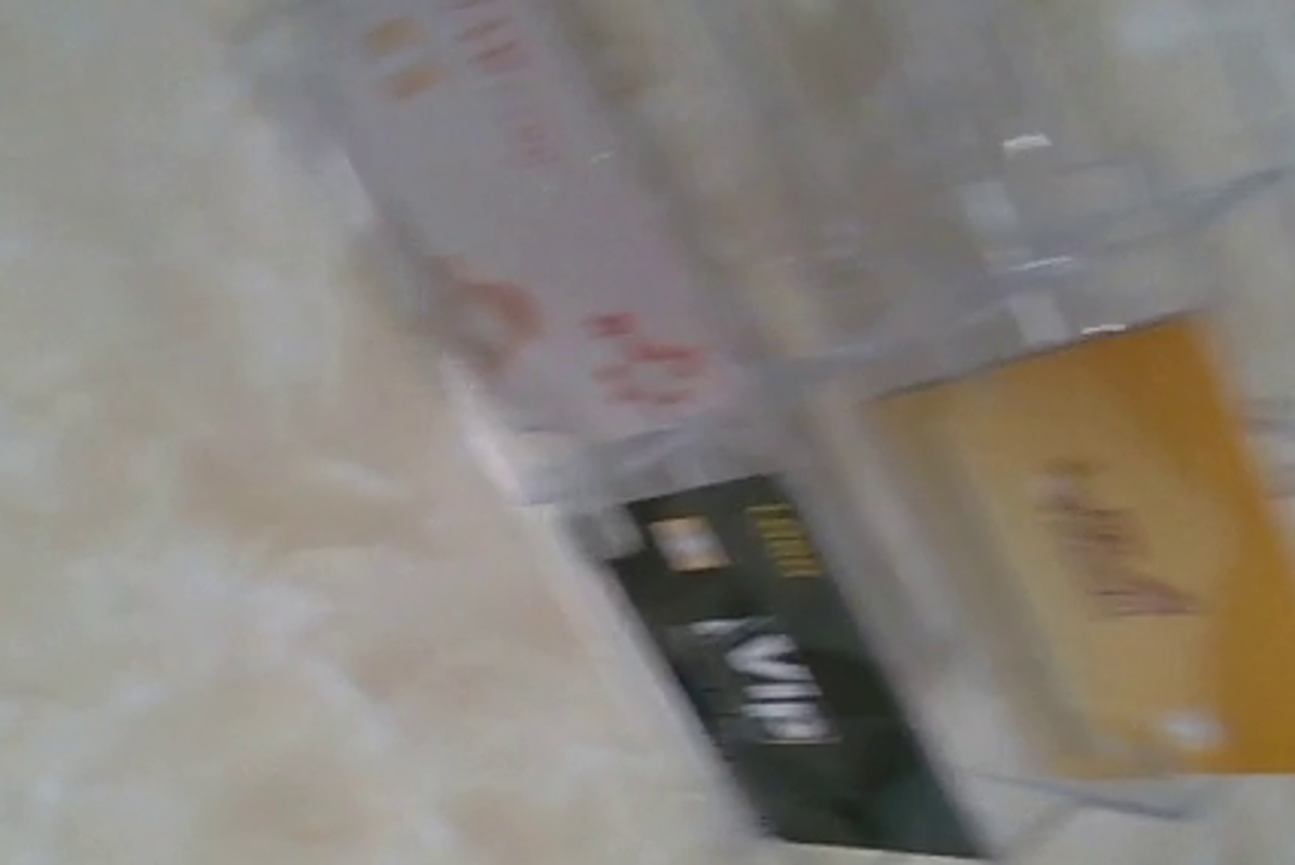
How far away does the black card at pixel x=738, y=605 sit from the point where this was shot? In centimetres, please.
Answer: 22.1 centimetres
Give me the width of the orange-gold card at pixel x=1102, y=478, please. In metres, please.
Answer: 0.046 metres
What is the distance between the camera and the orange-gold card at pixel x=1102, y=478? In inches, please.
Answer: 7.5 inches
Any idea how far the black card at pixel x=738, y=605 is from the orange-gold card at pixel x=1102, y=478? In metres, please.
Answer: 0.066 metres
